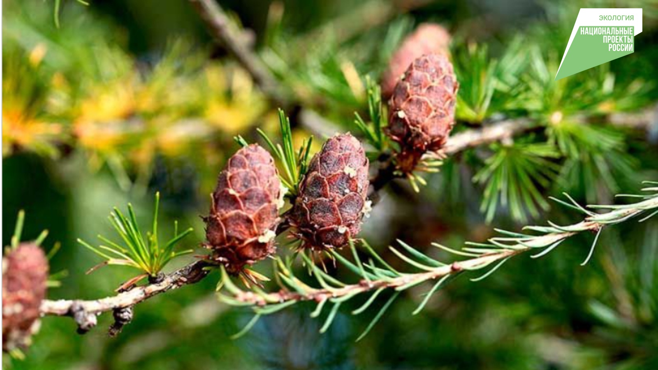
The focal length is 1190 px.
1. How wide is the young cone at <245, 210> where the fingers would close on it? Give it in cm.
1.6 cm
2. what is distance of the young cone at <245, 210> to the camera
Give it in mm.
275 mm
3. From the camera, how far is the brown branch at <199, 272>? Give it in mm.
279 mm
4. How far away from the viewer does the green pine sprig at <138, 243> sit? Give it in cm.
28.5 cm
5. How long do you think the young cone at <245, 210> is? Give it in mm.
30 mm
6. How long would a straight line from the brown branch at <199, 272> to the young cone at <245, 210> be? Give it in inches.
0.7 in
